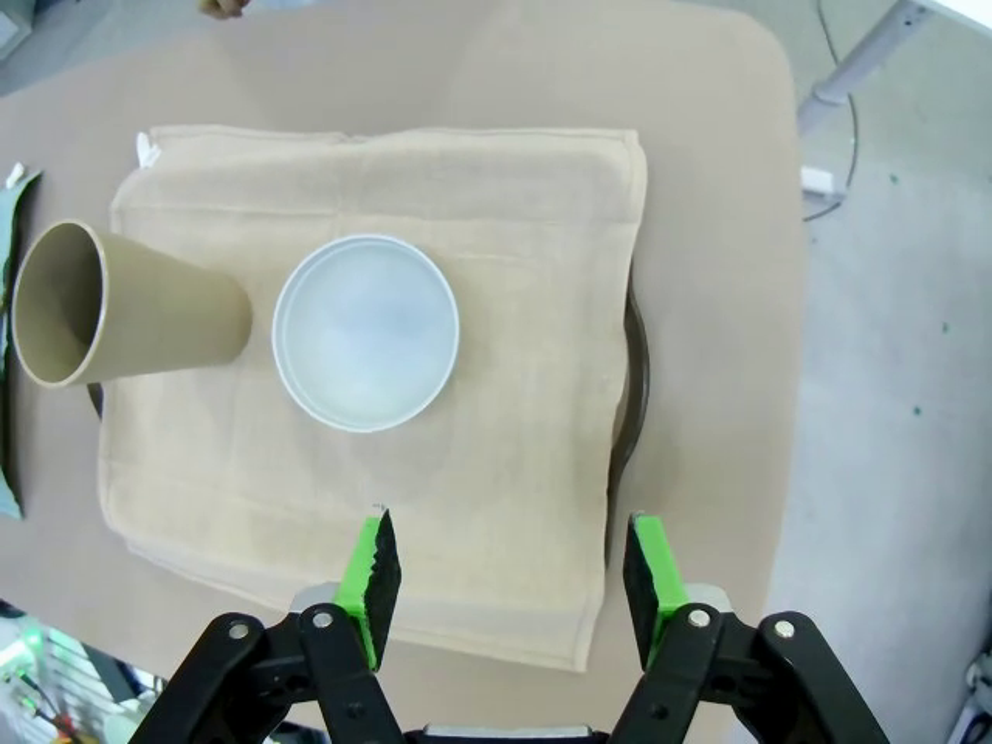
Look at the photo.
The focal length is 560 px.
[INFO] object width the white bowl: 12.1cm
